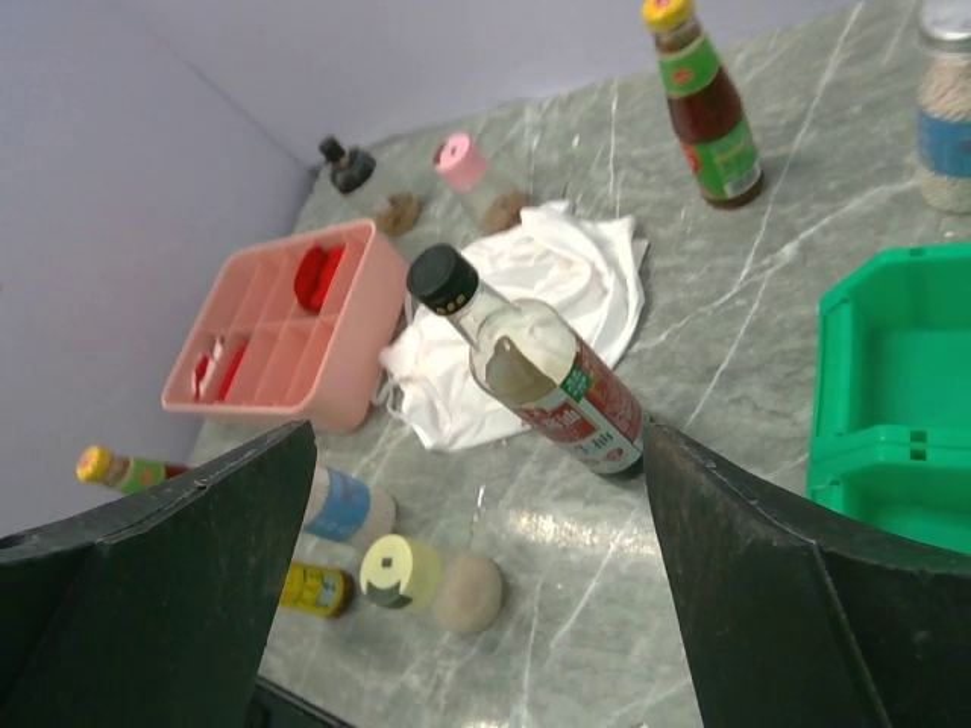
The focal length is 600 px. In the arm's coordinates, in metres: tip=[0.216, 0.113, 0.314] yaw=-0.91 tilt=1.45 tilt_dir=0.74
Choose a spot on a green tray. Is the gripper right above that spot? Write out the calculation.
Green tray: at (891, 484)
Where the gripper would land: (767, 608)
Offset right in the picture ≈ 0.086 m
Offset up in the picture ≈ 0.052 m
Picture right, in the arm's axes = (cos(yaw), sin(yaw)) = (cos(-0.91), sin(-0.91)) = (0.614, -0.790)
Picture up, in the arm's axes = (-sin(yaw), cos(yaw)) = (0.790, 0.614)
Move = offset right · picture right + offset up · picture up = 0.086 · (0.614, -0.790) + 0.052 · (0.790, 0.614) = (0.094, -0.036) m
Goal = tip + move = (0.216, 0.113) + (0.094, -0.036) = (0.310, 0.077) m
Length of the move = √(0.094² + (-0.036)²) = 0.101 m
Lined up (within 0.02 m)? 0.101 ≥ 0.02, so no
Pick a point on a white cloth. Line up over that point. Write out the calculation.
White cloth: at (565, 261)
Where the gripper would land: (767, 608)
Offset right in the picture ≈ -0.109 m
Offset up in the picture ≈ 0.313 m
Picture right, in the arm's axes = (cos(yaw), sin(yaw)) = (cos(-0.91), sin(-0.91)) = (0.614, -0.790)
Picture up, in the arm's axes = (-sin(yaw), cos(yaw)) = (0.790, 0.614)
Move = offset right · picture right + offset up · picture up = -0.109 · (0.614, -0.790) + 0.313 · (0.790, 0.614) = (0.180, 0.278) m
Goal = tip + move = (0.216, 0.113) + (0.180, 0.278) = (0.396, 0.391) m
Length of the move = √(0.180² + 0.278²) = 0.331 m
Lined up to begin with (within 0.02 m)? 0.331 ≥ 0.02, so no
